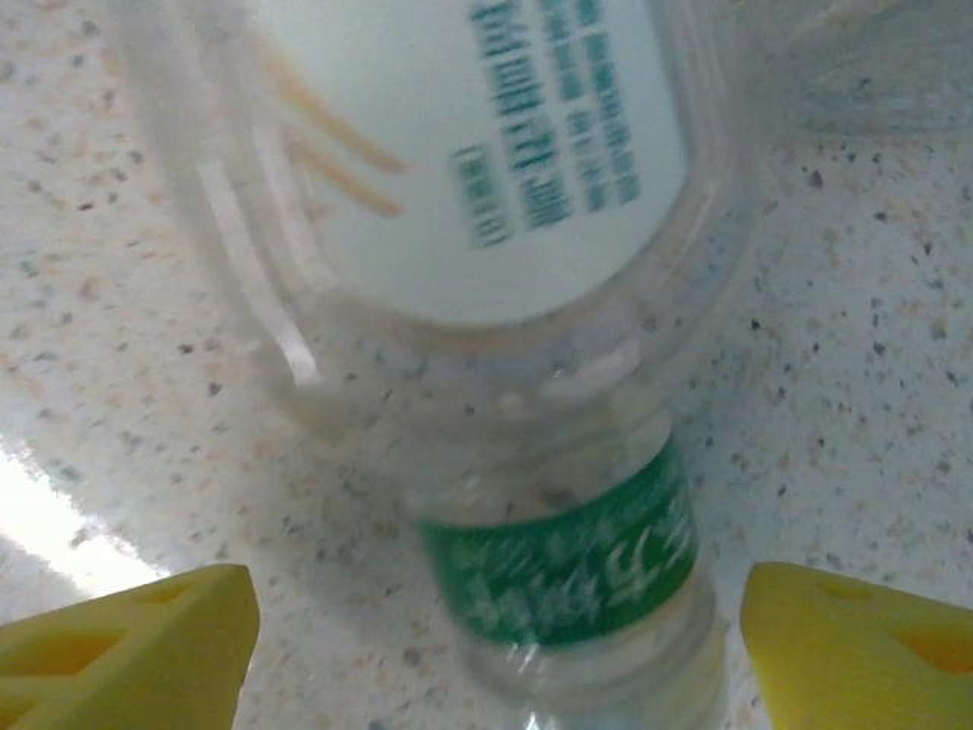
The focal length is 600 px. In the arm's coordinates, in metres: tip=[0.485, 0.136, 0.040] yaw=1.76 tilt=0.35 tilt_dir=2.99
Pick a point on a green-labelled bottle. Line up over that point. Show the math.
Green-labelled bottle: pixel (563, 571)
Where the gripper would land: (497, 592)
Gap right in the picture: about 0.004 m
Gap up in the picture: about 0.016 m
Picture right, in the arm's axes = (cos(yaw), sin(yaw)) = (cos(1.76), sin(1.76)) = (-0.188, 0.982)
Picture up, in the arm's axes = (-sin(yaw), cos(yaw)) = (-0.982, -0.188)
Move = gap right * picture right + gap up * picture up = 0.004 * (-0.188, 0.982) + 0.016 * (-0.982, -0.188) = (-0.016, 0.001) m
Target = tip + move = (0.485, 0.136) + (-0.016, 0.001) = (0.469, 0.137) m
Length of the move = sqrt((-0.016)^2 + 0.001^2) = 0.016 m
Already lined up (within 0.02 m)? 0.016 < 0.02, so yes
